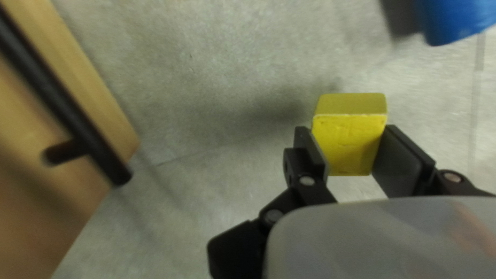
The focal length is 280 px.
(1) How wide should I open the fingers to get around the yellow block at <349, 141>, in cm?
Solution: Probably around 3.5 cm.
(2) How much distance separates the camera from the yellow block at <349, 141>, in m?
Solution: 0.145 m.
